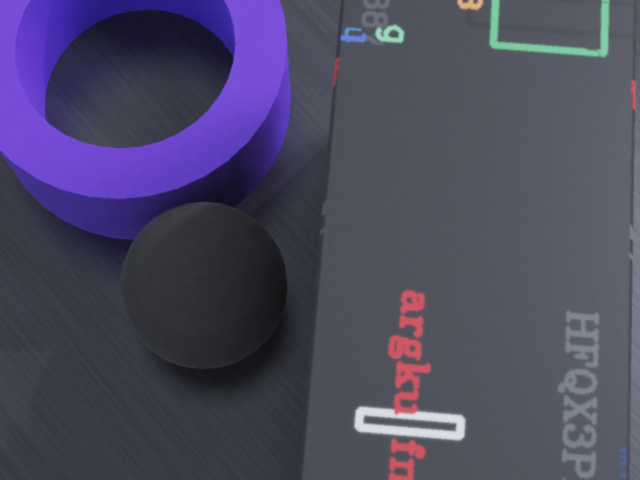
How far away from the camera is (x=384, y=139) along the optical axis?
0.257m

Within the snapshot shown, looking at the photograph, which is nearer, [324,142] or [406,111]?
[406,111]

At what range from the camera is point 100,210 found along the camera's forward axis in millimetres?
428

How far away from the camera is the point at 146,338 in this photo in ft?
1.352

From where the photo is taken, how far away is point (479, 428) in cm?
24.0

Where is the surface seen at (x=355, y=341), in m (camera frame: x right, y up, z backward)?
(0.007, -0.020, -0.245)

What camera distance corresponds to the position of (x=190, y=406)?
1.452ft

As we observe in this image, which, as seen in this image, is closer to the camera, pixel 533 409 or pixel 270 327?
pixel 533 409

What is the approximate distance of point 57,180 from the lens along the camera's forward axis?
0.416m

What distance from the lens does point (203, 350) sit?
0.407 meters

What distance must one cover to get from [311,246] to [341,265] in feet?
0.689

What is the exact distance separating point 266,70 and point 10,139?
0.089 metres

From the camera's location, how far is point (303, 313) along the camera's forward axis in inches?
17.80

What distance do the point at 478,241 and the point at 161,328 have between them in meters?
0.177

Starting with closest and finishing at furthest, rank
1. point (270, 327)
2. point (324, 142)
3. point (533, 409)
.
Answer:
point (533, 409) < point (270, 327) < point (324, 142)

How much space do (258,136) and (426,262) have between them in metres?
0.187

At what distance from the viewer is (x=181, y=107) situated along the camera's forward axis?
47.5 cm

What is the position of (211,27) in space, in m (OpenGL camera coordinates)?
(-0.042, 0.082, -0.480)

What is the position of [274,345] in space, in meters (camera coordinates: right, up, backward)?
(-0.016, -0.038, -0.449)

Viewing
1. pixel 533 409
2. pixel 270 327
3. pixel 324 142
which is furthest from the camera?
pixel 324 142

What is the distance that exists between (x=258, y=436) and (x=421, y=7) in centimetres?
21.5

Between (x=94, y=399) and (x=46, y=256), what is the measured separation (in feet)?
0.186
